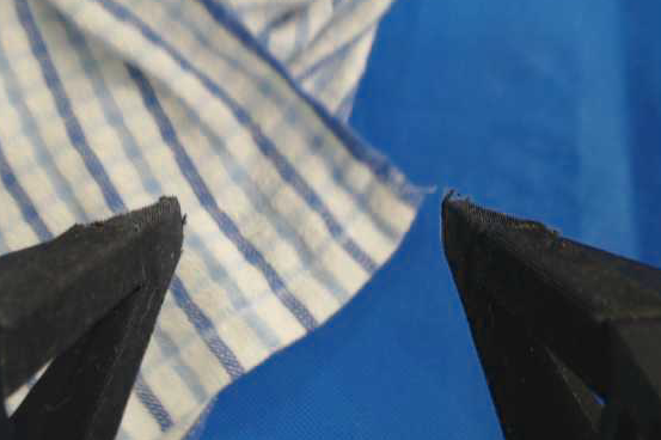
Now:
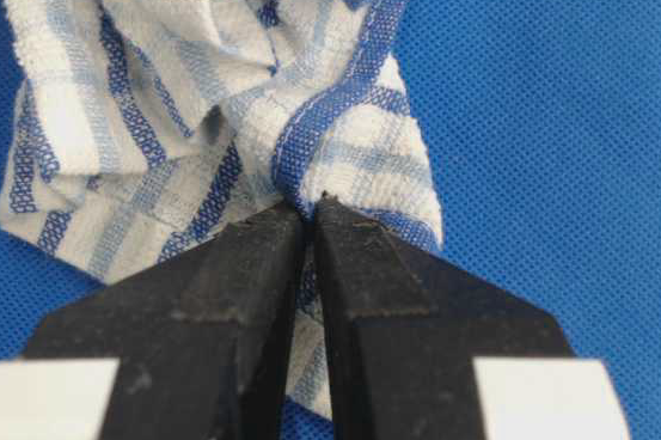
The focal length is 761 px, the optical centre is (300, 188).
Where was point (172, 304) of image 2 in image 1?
on the gripper
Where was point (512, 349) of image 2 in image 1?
on the gripper
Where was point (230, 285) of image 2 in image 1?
on the gripper
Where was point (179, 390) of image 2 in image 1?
on the gripper
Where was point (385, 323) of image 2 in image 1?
on the gripper
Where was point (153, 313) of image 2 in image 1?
on the gripper
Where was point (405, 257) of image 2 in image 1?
on the gripper
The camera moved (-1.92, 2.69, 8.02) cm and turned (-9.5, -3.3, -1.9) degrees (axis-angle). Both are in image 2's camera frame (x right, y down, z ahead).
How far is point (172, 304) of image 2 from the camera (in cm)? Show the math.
Match in image 1: it moves with the camera, so can't triangulate
Depth ≈ 9.3 cm
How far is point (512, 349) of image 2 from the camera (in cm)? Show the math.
Match in image 1: it moves with the camera, so can't triangulate
Depth ≈ 7.8 cm
